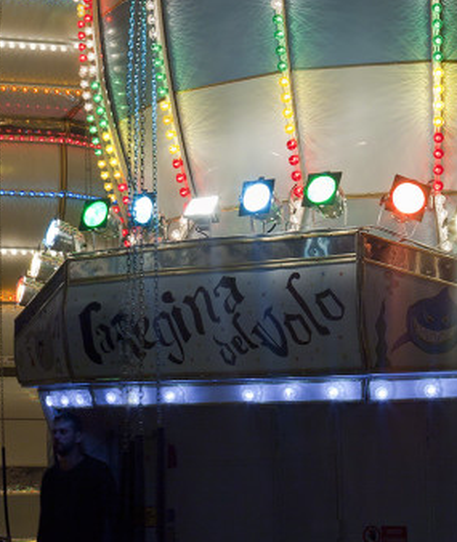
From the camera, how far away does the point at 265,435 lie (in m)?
9.46

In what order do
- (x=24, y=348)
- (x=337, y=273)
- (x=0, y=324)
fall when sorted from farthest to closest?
1. (x=0, y=324)
2. (x=24, y=348)
3. (x=337, y=273)

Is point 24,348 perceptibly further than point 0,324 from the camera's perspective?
No

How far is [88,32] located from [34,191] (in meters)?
5.41

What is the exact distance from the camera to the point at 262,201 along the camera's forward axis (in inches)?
330

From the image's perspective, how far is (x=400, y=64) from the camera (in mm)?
9260

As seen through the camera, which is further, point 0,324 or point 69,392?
point 0,324

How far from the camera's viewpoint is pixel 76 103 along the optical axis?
16.3 metres

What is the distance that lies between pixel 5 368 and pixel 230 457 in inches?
278

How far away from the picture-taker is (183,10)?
982 cm

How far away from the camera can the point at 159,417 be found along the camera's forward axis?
23.9ft

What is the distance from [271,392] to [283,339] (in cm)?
67

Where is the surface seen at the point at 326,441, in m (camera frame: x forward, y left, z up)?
(9.32, -0.71, -1.23)

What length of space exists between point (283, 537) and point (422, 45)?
375 cm

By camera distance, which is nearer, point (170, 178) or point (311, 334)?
point (311, 334)

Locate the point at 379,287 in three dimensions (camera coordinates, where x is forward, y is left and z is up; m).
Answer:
(7.33, -0.87, -0.09)

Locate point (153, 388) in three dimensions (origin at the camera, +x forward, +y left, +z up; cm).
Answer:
(833, 50, -77)

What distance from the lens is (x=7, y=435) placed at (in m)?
16.3

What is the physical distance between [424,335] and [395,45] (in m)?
2.76

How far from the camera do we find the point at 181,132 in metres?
9.89

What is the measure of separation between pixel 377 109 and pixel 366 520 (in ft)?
9.73

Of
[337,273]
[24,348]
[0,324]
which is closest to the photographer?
[337,273]

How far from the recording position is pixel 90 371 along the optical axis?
8.37 meters
